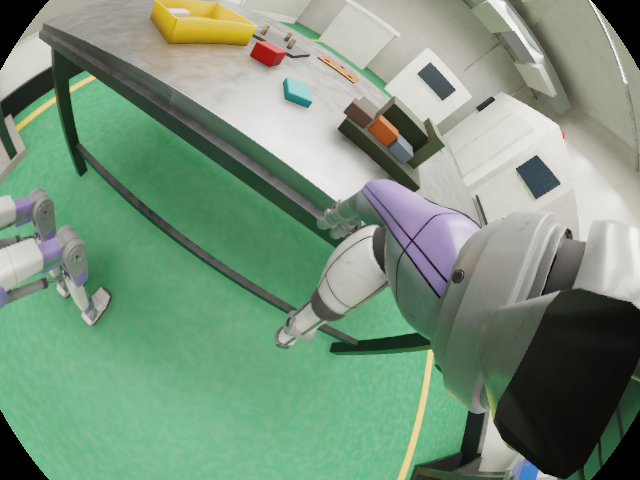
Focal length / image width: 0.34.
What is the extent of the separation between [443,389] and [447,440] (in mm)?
650

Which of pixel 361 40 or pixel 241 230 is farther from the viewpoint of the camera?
pixel 361 40

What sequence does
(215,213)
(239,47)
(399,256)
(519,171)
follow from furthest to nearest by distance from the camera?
1. (519,171)
2. (215,213)
3. (239,47)
4. (399,256)

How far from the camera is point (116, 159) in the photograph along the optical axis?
0.79m

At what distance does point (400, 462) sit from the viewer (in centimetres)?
92.9

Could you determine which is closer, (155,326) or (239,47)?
(239,47)

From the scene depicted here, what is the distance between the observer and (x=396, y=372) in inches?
50.29

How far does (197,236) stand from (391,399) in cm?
156.3

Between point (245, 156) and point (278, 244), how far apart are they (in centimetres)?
96.1

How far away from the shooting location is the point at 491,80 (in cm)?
462.9

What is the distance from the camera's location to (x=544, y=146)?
2.48 m

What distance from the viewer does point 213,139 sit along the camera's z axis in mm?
241

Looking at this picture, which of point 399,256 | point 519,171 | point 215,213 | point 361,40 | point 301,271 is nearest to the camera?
point 399,256

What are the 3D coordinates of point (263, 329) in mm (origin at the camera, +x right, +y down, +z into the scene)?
(-269, 426, 955)

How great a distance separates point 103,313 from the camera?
0.55 metres

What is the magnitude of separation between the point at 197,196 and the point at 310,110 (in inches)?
36.76

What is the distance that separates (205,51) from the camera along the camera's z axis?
0.27m

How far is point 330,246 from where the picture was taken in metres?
1.41

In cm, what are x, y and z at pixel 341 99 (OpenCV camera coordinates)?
(5.3, -34.7, 46.0)

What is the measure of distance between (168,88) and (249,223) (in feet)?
3.20

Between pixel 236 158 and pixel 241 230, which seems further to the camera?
pixel 241 230

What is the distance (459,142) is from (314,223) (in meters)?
6.77

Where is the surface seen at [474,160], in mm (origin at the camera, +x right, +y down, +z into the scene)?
(3692, -1900, 4063)
